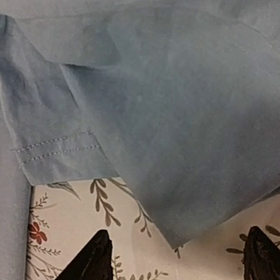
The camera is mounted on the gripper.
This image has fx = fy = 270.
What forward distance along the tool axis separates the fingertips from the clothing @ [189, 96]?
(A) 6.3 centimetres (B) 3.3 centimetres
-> B
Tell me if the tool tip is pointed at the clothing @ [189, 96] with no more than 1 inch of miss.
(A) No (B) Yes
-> A
